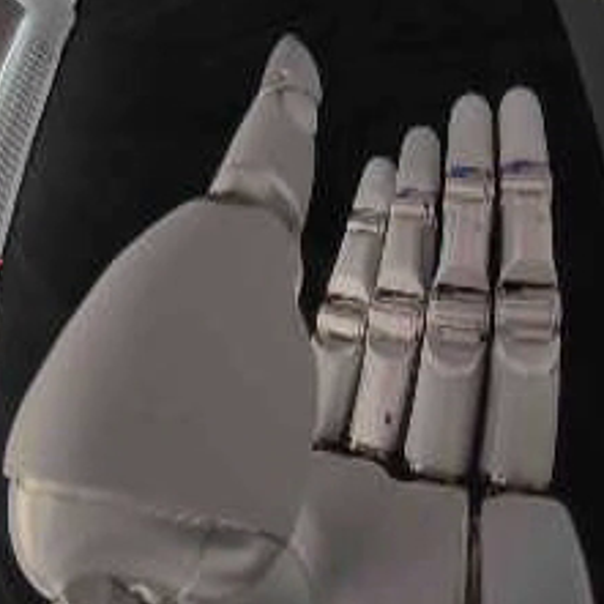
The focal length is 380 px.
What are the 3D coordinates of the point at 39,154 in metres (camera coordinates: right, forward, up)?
(-1.078, 1.232, 0.460)

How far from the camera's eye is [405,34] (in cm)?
70.6

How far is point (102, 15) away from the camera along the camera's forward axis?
4.060 ft

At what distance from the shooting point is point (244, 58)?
87.1 centimetres

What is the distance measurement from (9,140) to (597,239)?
1.93 m

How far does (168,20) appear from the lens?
1036mm

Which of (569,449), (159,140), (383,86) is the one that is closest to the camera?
(569,449)

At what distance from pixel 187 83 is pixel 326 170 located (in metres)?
0.51

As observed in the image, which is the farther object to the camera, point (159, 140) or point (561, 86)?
point (159, 140)

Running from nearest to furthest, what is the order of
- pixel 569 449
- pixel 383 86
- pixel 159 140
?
pixel 569 449 < pixel 383 86 < pixel 159 140

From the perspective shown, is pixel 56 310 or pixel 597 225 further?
pixel 56 310

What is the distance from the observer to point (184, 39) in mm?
984

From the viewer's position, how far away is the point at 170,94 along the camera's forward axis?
96.2 centimetres

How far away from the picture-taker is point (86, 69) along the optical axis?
1.20 m

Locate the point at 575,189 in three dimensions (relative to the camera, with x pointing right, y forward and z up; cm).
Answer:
(48.7, 54.6, 13.9)

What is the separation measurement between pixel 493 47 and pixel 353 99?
312 millimetres

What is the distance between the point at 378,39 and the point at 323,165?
276mm

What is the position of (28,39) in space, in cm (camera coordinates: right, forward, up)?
(-121.5, 118.7, 90.5)

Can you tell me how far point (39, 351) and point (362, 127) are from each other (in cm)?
109.6

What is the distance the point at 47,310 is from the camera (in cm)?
102.7

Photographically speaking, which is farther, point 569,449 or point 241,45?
point 241,45

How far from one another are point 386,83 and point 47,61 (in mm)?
1541

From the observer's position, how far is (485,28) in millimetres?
639
